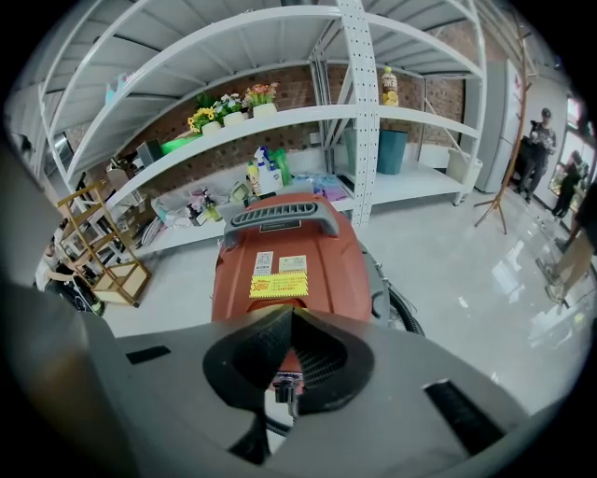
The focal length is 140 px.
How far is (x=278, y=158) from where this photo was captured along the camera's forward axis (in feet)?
2.685

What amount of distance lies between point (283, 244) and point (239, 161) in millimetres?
1181

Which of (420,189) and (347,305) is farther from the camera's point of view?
(420,189)

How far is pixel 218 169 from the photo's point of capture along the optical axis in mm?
1071

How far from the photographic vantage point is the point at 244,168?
1062mm

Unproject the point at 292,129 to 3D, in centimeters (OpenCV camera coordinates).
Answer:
(-1.1, -84.5, 93.9)

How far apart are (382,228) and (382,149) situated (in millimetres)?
505

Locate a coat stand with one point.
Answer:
[499,194]

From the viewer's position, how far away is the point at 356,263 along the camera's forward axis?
0.159m

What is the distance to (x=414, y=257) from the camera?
22.44 inches

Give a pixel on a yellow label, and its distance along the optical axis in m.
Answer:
(279, 284), 0.138 m

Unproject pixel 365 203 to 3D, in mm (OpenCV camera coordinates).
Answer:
(372, -178, 680)

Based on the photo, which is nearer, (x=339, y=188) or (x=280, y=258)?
(x=280, y=258)

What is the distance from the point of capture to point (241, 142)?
0.963 m

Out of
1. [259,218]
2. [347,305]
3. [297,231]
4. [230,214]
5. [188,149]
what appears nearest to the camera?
[347,305]

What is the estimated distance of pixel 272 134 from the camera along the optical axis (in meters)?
0.955

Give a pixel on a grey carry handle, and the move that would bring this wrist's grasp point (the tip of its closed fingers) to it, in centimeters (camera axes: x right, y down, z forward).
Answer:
[277, 216], offset (-1.1, -7.7, 4.5)

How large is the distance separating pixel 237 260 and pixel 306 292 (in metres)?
0.095

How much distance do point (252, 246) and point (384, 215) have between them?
920 mm

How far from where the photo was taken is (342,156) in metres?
1.032
